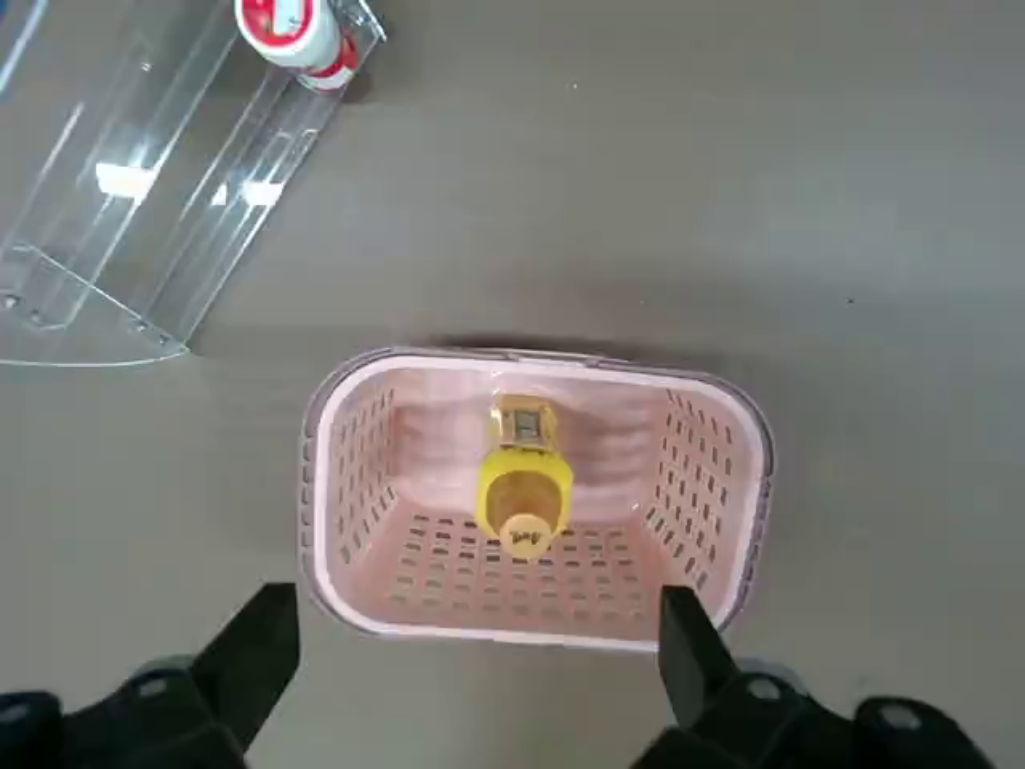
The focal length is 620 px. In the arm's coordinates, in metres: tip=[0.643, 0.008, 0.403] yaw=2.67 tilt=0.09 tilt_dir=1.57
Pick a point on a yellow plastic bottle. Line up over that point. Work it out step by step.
Yellow plastic bottle: at (524, 489)
Spot straight below the gripper: (495, 357)
Error right in the picture ≈ 0.018 m
Error up in the picture ≈ -0.051 m
Picture right, in the arm's axes = (cos(yaw), sin(yaw)) = (cos(2.67), sin(2.67)) = (-0.891, 0.454)
Picture up, in the arm's axes = (-sin(yaw), cos(yaw)) = (-0.454, -0.891)
Move = error right × picture right + error up × picture up = 0.018 × (-0.891, 0.454) + (-0.051) × (-0.454, -0.891) = (0.007, 0.054) m
Goal = tip + move = (0.643, 0.008) + (0.007, 0.054) = (0.650, 0.062) m
Length of the move = √(0.007² + 0.054²) = 0.054 m
Lined up to begin with (within 0.02 m)? 0.054 ≥ 0.02, so no
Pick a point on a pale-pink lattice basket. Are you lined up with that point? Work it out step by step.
Pale-pink lattice basket: at (538, 630)
Spot straight below the gripper: (495, 357)
Error right in the picture ≈ 0.030 m
Error up in the picture ≈ -0.169 m
Picture right, in the arm's axes = (cos(yaw), sin(yaw)) = (cos(2.67), sin(2.67)) = (-0.891, 0.454)
Picture up, in the arm's axes = (-sin(yaw), cos(yaw)) = (-0.454, -0.891)
Move = error right × picture right + error up × picture up = 0.030 × (-0.891, 0.454) + (-0.169) × (-0.454, -0.891) = (0.050, 0.164) m
Goal = tip + move = (0.643, 0.008) + (0.050, 0.164) = (0.693, 0.172) m
Length of the move = √(0.050² + 0.164²) = 0.171 m
Lined up (within 0.02 m)? 0.171 ≥ 0.02, so no
